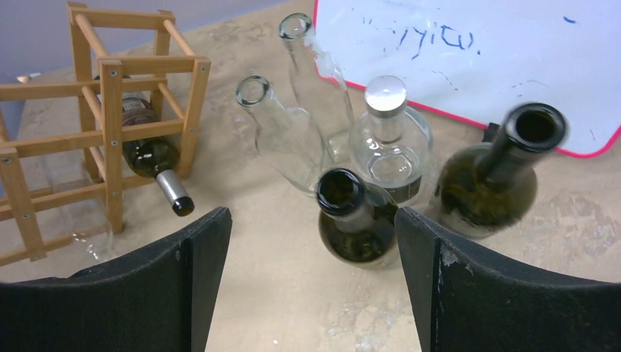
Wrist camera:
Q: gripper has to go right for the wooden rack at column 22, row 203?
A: No.
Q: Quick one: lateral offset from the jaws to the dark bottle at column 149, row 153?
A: 0.243 m to the left.
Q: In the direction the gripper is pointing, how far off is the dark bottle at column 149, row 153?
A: 0.241 m.
